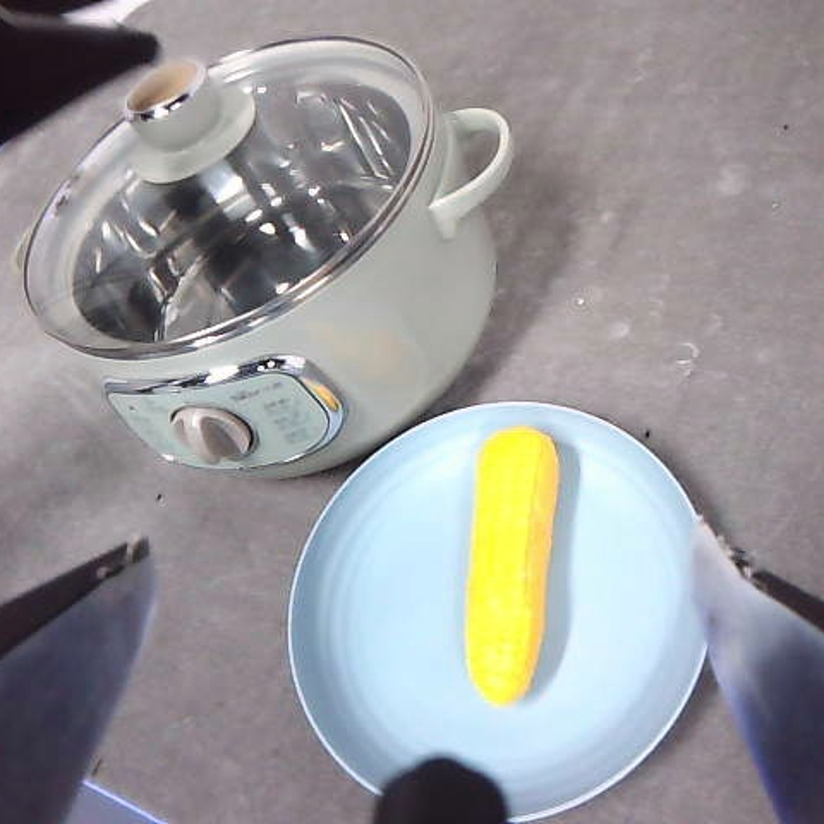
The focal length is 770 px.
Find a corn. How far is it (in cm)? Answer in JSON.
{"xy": [515, 467], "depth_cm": 36.9}
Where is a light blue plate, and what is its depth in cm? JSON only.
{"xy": [390, 699], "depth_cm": 35.9}
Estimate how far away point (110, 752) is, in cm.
39.6
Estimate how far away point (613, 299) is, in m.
0.462
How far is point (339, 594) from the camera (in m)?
0.394
